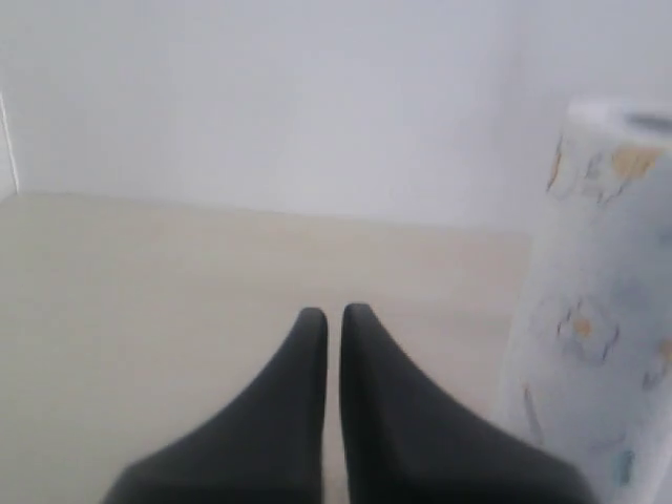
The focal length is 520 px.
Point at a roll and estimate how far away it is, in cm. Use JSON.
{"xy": [584, 393], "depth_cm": 21.9}
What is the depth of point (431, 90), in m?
0.622
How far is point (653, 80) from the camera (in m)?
0.600
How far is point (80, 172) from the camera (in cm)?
70.3
